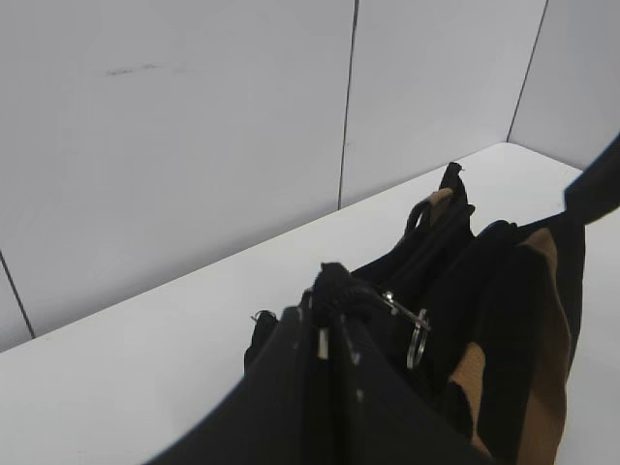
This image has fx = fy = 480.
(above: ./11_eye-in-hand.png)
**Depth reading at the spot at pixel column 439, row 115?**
It's roughly 0.756m from the lens.

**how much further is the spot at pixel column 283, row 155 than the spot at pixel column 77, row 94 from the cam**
That's about 0.182m.

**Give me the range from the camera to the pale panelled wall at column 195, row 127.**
That's 0.483m.

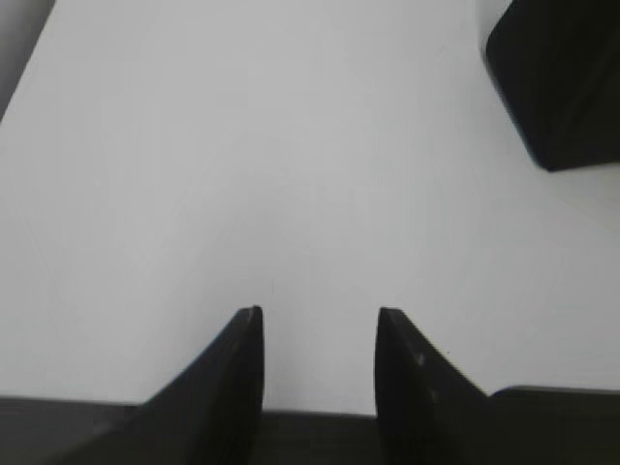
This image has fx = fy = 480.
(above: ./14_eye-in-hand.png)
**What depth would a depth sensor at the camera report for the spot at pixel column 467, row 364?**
0.326m.

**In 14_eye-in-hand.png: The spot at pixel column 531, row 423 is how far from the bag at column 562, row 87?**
0.250m

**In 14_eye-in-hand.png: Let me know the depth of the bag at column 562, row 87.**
Looks like 0.377m.

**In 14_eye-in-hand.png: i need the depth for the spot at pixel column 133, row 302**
I'd say 0.343m.

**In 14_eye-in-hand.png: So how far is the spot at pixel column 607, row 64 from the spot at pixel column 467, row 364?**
Best guess: 0.236m.

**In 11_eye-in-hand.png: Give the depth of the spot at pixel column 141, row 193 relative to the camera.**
Somewhere near 0.477m.

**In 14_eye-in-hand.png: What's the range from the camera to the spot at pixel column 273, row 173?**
Its depth is about 0.397m.

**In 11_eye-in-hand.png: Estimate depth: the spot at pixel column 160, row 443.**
Close to 0.365m.

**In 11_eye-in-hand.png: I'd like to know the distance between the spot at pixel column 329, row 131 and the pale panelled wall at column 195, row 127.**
0.192m

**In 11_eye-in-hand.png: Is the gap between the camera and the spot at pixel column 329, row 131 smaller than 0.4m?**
no

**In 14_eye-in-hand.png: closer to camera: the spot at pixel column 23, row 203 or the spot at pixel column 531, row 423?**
The spot at pixel column 531, row 423.

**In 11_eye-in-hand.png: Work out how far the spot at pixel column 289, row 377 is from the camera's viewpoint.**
It's 0.084m away.

